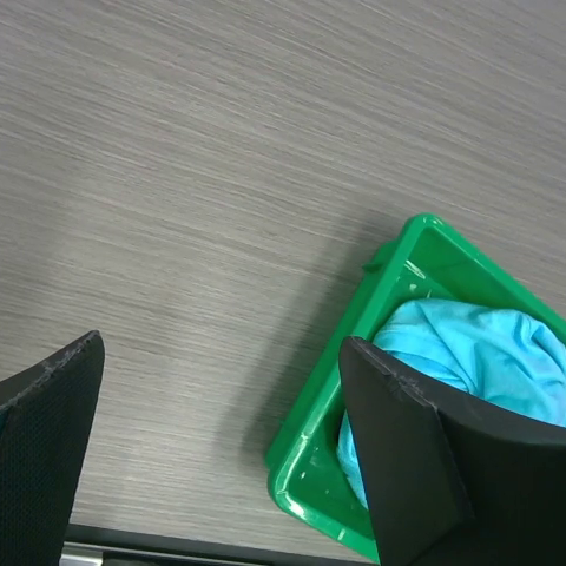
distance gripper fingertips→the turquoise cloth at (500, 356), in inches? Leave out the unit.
12.2
